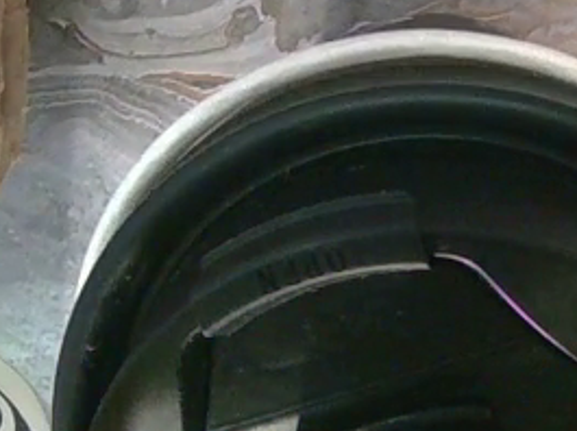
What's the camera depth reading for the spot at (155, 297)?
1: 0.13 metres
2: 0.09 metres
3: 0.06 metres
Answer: 2
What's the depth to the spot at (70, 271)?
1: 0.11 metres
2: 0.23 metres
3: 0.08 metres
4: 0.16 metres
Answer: 2
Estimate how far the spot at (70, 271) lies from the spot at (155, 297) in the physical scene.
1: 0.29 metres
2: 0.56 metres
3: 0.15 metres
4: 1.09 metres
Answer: 3
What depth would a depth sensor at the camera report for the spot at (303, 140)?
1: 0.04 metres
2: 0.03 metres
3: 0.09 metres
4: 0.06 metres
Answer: 3
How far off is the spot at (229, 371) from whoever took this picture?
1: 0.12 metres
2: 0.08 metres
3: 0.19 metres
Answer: 2
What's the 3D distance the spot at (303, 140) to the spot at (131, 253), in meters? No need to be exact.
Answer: 0.02 metres
